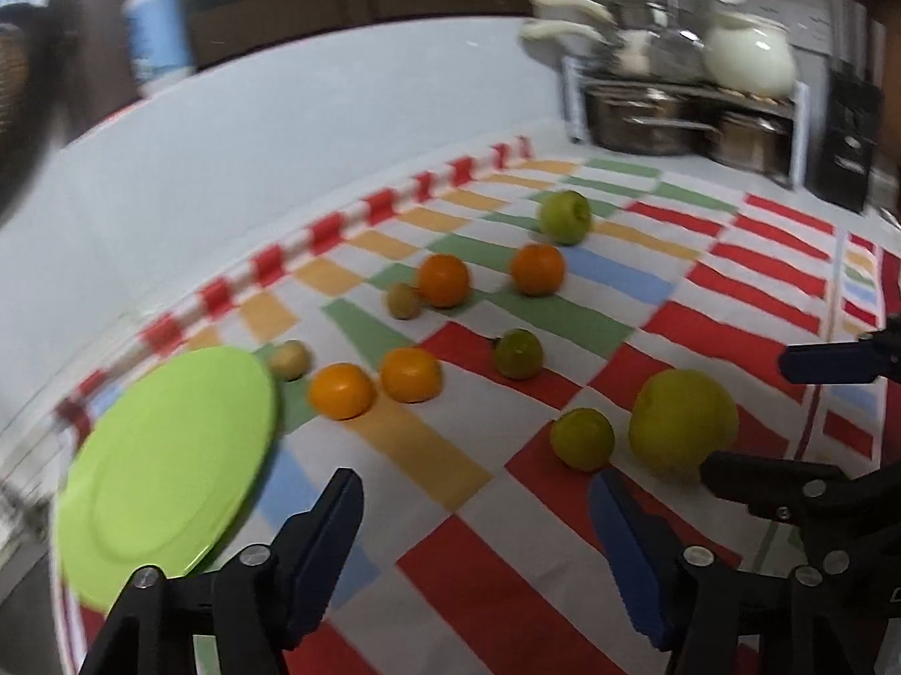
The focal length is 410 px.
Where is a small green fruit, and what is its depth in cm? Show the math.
Pixel: (519, 351)
Edge pixels: (493, 354), (543, 354)
Size in pixels = 543 - 493 = 50 px
Actual size ≈ 2.8 cm
Distance = focal length · actual size / size in pixels = 410 · 2.8 / 50 = 23.0 cm
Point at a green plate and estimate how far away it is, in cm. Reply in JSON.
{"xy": [164, 474], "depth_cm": 21.1}
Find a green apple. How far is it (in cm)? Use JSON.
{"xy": [564, 210], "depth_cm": 32.1}
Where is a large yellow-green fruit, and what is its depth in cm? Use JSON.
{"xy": [686, 417], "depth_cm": 14.6}
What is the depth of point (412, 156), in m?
0.48
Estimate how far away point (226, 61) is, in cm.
30.1
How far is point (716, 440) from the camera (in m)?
0.14
